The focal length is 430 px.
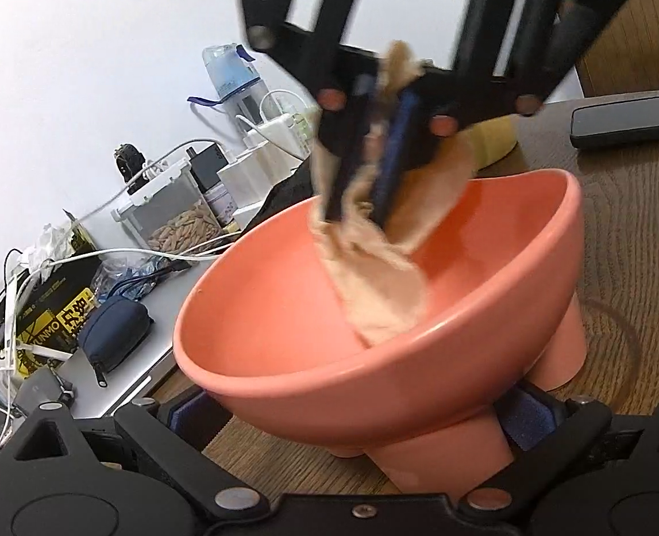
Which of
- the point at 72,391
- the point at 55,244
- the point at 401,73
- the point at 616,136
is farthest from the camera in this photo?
the point at 55,244

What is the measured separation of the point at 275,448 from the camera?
7.46 inches

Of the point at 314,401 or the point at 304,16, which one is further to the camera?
the point at 304,16

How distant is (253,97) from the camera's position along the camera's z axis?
67.9 centimetres

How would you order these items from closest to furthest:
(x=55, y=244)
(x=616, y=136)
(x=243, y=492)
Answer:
(x=243, y=492) → (x=616, y=136) → (x=55, y=244)

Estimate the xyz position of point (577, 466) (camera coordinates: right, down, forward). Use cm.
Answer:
(4.7, 3.8, 6.5)

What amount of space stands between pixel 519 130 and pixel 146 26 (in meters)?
0.621

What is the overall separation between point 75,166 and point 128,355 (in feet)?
1.277

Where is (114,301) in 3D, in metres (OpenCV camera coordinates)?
(-0.241, 0.035, 0.435)

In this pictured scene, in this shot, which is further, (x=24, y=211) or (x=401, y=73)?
(x=24, y=211)

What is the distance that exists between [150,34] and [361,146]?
697 mm

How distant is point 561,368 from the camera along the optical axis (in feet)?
0.438

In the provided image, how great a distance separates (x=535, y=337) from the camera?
85mm

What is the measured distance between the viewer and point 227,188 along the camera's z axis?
0.572 meters

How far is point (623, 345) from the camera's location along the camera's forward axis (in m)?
0.135

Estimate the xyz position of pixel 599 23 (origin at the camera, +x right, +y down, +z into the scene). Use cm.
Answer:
(7.0, -6.7, 8.3)

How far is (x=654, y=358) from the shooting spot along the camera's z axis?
12.2 centimetres

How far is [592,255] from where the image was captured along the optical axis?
0.609ft

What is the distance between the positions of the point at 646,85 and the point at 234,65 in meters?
0.977

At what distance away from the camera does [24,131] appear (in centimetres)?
52.1

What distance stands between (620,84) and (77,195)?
4.081 feet

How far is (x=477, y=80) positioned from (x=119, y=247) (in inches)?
24.98

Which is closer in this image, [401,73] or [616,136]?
[401,73]
